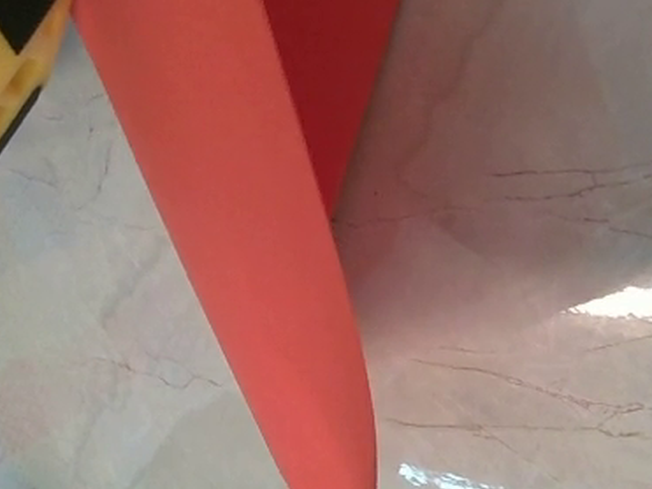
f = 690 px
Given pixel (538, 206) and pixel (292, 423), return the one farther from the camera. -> Pixel (292, 423) is deeper.
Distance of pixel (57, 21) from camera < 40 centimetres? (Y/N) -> Y
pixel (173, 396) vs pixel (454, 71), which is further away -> pixel (173, 396)
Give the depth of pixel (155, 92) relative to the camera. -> Roughly 14.6 centimetres from the viewpoint.
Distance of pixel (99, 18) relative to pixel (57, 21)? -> I get 1.0 centimetres.
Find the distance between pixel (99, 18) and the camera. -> Approximately 15.0 centimetres.
